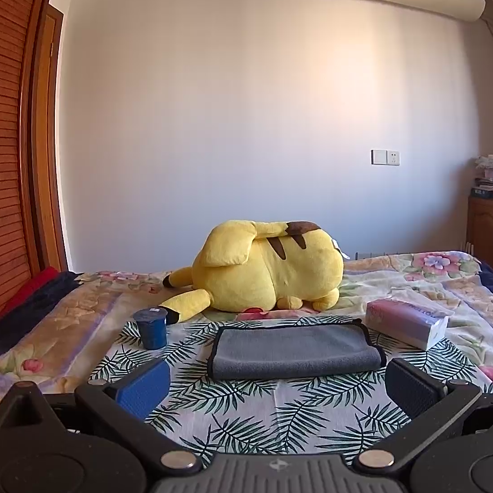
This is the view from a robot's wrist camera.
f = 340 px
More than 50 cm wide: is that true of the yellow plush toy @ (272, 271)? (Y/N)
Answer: N
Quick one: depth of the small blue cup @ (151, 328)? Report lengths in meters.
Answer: It's roughly 0.594 m from the lens.
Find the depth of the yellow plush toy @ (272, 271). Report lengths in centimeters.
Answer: The depth is 83.1 cm.
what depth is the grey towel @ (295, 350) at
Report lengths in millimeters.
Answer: About 592 mm from the camera.
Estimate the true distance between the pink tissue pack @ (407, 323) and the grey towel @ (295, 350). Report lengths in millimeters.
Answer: The distance is about 224 mm.
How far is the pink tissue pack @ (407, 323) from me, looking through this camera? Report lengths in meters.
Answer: It's 0.611 m away.
